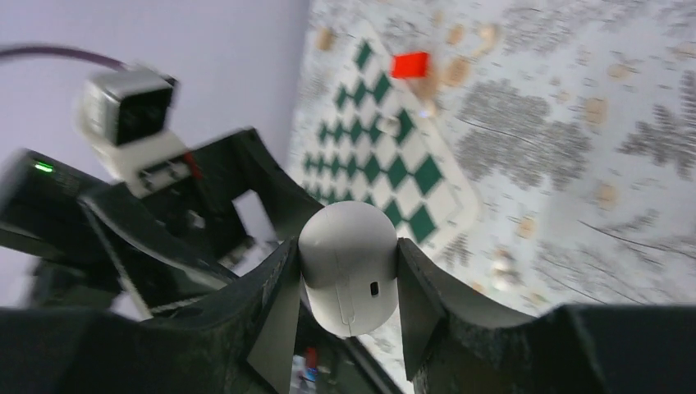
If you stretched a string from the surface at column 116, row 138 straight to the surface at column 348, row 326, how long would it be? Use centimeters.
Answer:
18.7 cm
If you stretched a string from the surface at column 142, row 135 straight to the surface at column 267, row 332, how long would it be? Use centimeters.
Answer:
20.5 cm
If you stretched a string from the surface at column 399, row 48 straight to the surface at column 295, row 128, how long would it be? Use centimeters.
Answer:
32.7 cm
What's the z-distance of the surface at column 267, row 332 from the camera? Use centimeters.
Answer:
8.8 cm
